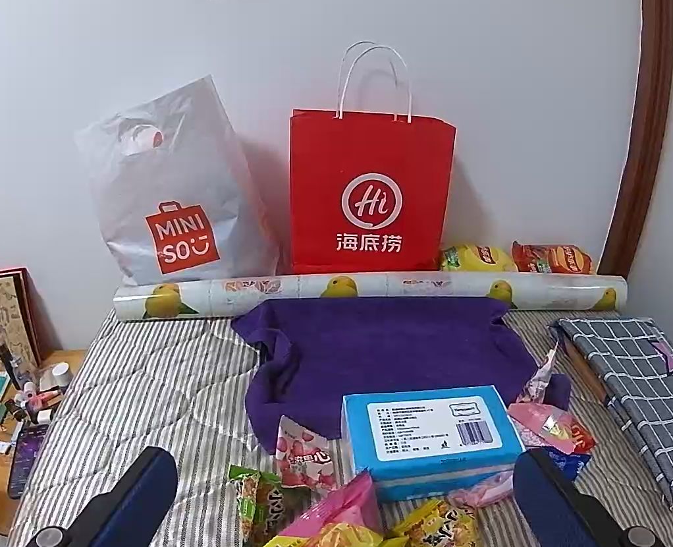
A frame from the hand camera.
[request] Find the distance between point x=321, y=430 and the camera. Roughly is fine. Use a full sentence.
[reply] The estimated depth of point x=321, y=430 from the camera is 38 centimetres.
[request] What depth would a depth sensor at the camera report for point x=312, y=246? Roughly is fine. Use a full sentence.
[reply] From where the picture was taken, point x=312, y=246 is about 60 centimetres away.
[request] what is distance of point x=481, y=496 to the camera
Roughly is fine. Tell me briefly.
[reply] The picture puts point x=481, y=496 at a depth of 29 centimetres.
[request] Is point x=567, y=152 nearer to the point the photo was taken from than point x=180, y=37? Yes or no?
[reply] no
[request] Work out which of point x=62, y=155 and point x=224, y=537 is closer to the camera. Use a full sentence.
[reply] Between point x=224, y=537 and point x=62, y=155, the nearer to the camera turns out to be point x=224, y=537.
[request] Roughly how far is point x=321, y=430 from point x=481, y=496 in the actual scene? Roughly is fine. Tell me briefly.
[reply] Point x=321, y=430 and point x=481, y=496 are 17 centimetres apart.
